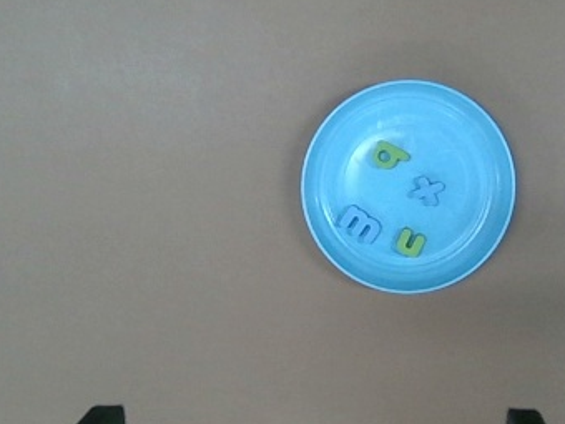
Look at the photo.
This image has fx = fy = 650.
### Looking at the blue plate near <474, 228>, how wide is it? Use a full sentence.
The real width of the blue plate near <474, 228> is roughly 20.0 cm.

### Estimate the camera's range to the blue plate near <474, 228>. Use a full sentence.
The camera is separated from the blue plate near <474, 228> by 62.0 cm.

